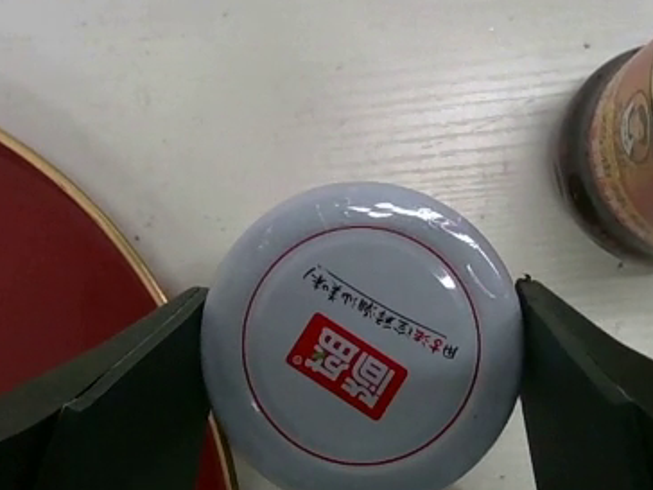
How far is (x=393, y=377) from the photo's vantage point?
131 mm

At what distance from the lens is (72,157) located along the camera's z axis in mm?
240

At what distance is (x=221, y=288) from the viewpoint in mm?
137

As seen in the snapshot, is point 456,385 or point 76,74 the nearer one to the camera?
point 456,385

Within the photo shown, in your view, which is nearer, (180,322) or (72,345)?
(180,322)

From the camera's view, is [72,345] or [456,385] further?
[72,345]

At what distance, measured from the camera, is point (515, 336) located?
130 mm

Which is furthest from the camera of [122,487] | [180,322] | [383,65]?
[383,65]

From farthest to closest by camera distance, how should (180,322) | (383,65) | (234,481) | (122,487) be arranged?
(383,65)
(234,481)
(180,322)
(122,487)

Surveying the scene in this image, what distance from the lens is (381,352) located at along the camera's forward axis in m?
0.131

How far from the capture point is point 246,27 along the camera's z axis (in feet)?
0.762

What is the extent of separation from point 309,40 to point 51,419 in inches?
6.75

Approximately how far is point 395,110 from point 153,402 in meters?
0.142

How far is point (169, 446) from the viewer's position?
118 millimetres

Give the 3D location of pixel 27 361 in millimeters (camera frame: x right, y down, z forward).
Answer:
(-96, 38, 239)

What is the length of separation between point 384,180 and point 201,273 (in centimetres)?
6.7

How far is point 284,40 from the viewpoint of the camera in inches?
9.09

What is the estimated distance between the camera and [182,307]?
133mm

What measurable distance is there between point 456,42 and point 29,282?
15.9 centimetres

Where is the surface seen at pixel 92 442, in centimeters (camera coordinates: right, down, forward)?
(-2.8, 2.4, 8.9)

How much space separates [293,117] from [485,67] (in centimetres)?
6.4

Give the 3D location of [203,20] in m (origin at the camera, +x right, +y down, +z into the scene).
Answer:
(-0.040, -0.074, 0.234)

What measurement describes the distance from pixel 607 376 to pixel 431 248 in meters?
0.047
